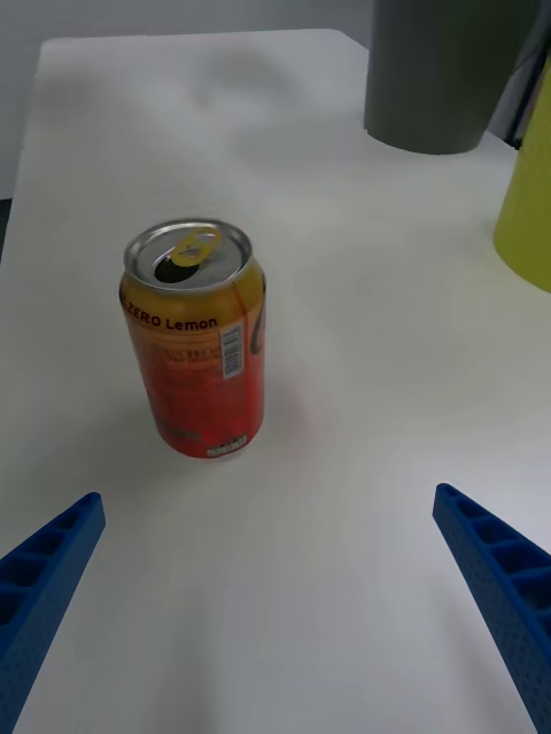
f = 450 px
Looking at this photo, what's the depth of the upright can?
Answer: 18.8 cm
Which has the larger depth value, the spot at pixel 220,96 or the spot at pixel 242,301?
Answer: the spot at pixel 220,96
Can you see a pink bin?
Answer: no
